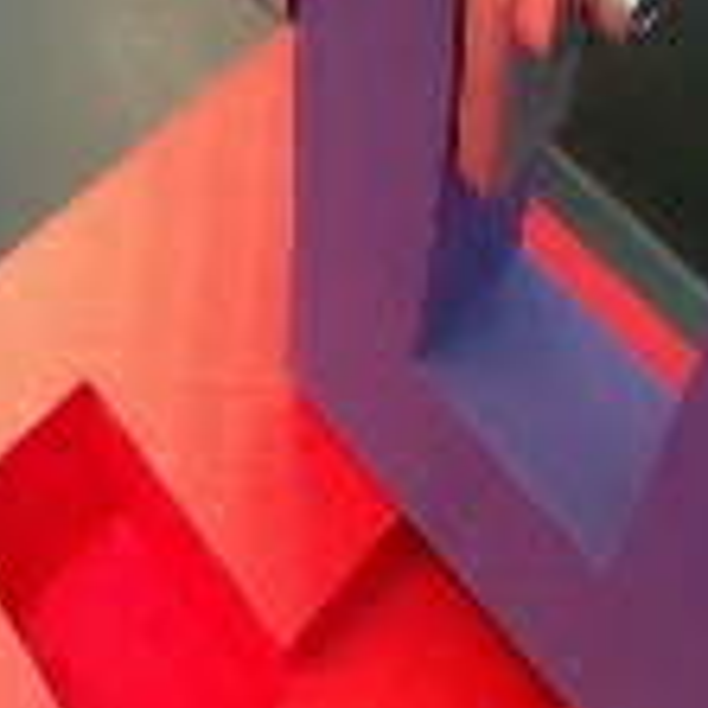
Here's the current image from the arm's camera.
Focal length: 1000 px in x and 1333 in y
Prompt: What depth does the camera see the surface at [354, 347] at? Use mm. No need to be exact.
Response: 179

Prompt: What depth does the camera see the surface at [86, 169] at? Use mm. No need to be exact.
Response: 304

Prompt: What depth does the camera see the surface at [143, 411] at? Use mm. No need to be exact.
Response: 207

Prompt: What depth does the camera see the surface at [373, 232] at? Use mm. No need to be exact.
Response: 160

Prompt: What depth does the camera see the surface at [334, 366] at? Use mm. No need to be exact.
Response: 186

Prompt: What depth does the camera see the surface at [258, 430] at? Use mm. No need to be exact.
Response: 206

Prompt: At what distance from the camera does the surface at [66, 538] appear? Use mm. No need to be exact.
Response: 233

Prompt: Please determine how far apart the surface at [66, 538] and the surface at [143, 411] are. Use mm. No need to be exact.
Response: 41

